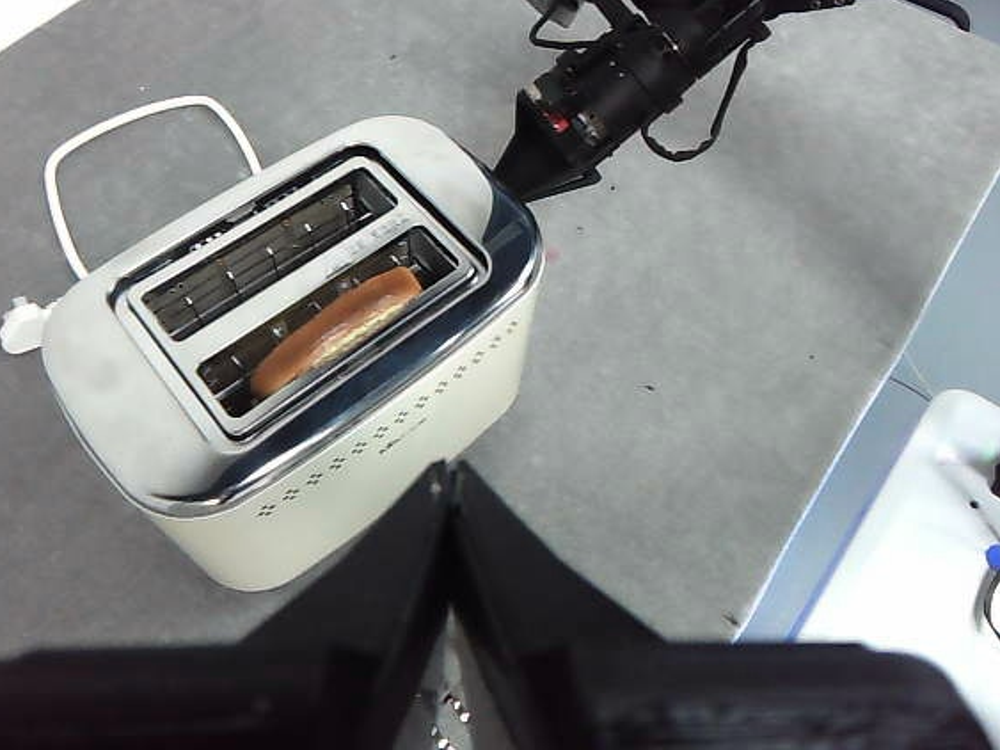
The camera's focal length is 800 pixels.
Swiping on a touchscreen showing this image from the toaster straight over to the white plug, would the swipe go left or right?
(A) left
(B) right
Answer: A
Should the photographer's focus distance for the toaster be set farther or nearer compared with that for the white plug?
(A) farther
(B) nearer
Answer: B
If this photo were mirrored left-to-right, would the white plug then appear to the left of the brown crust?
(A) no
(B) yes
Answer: A
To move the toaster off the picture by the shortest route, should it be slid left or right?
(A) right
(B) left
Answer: B
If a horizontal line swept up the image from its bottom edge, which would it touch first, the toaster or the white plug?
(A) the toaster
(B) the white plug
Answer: A
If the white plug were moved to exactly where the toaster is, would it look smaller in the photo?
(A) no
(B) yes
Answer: A
